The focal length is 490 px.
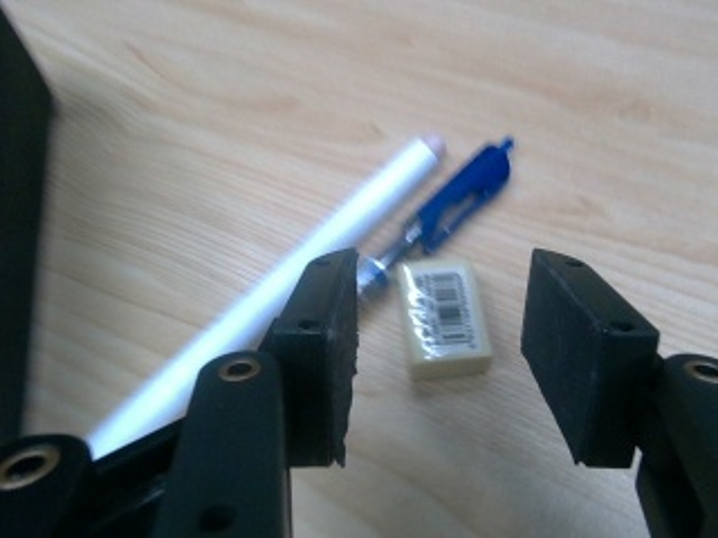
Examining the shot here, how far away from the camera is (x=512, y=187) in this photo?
0.174 m

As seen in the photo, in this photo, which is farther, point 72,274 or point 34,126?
point 34,126

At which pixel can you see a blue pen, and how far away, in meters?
(447,211), 0.160 meters

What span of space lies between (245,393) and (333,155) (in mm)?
138

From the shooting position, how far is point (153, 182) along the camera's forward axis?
0.618 feet

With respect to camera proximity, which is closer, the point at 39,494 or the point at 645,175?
the point at 39,494

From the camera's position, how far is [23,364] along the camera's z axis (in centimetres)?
14.9

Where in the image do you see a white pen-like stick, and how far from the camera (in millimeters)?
(265, 299), 144 millimeters

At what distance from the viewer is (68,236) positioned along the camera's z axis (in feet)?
0.579

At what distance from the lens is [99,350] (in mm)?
151

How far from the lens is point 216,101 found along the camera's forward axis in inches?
8.34

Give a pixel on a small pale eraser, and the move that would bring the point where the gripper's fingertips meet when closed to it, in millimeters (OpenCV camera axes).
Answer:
(443, 317), offset (6, 7, 22)

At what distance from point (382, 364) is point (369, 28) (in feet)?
0.567

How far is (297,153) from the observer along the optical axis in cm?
19.2

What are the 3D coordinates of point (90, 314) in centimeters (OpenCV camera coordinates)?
(-8.3, 1.4, 15.8)

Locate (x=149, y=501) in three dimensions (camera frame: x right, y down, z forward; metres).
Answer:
(-0.026, 0.029, 0.063)

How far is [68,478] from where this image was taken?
0.180 feet

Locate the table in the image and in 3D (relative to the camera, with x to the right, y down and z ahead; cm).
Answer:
[705, 135], at (13.7, -5.3, 18.2)

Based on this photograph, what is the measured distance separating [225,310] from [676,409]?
0.126m

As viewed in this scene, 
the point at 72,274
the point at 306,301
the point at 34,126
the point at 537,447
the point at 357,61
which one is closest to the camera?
the point at 306,301

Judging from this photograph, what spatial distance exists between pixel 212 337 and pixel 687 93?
21.1 centimetres
